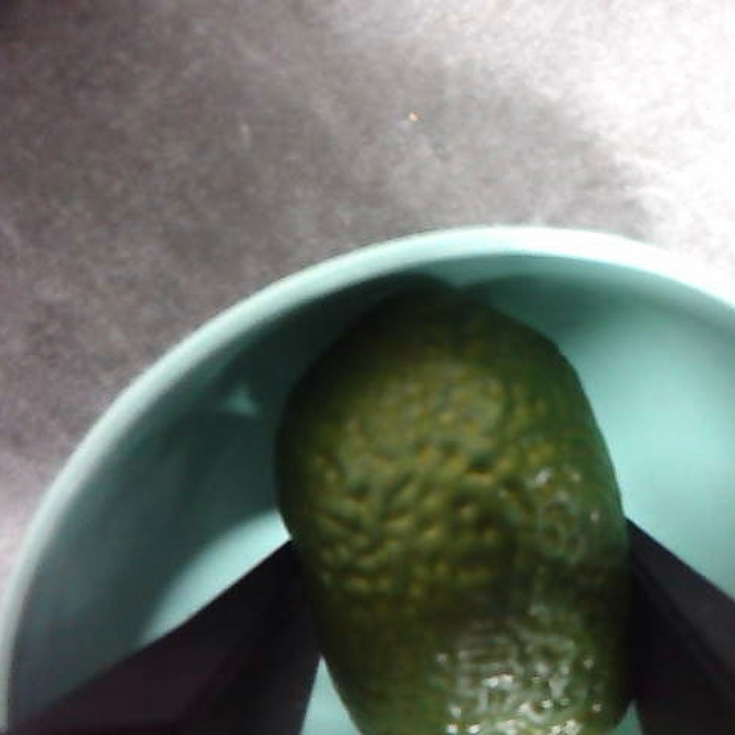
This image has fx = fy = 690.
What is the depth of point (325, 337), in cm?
9.8
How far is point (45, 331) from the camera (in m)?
0.124
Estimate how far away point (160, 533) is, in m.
0.102
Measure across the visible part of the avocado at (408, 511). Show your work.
Actual size ≈ 4.5 cm
Endpoints: (281, 514), (621, 507)
Size in pixels = √((621 − 281)² + (514 − 507)²) = 340 px
